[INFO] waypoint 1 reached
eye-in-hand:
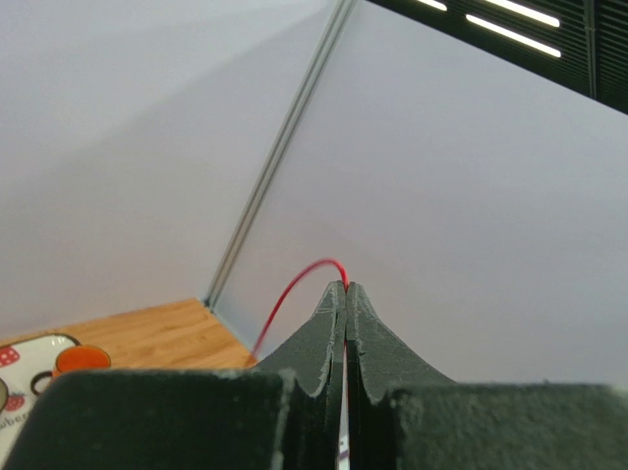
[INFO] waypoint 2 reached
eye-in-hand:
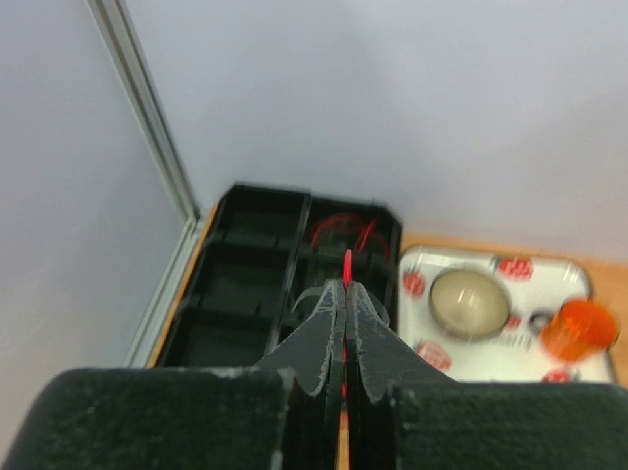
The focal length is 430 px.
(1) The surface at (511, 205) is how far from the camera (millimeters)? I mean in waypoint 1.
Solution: 840 mm.
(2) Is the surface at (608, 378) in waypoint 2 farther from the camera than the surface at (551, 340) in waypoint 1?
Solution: No.
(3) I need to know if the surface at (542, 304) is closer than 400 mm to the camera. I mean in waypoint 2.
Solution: No.
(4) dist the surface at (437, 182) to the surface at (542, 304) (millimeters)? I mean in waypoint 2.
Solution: 293 mm.
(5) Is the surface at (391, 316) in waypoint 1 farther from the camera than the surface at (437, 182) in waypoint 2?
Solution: Yes.
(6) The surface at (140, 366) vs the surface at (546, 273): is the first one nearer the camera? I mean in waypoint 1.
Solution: No.
